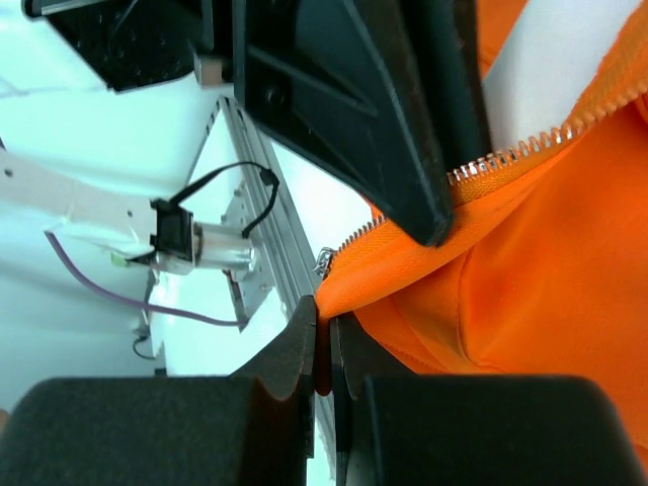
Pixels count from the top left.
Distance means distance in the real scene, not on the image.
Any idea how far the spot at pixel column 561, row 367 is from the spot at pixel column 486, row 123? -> about 16 centimeters
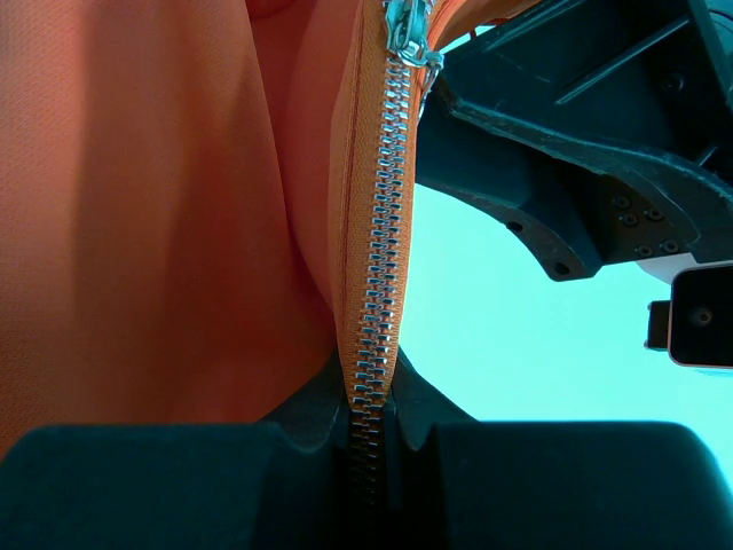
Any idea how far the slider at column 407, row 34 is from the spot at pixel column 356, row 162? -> about 3 centimeters
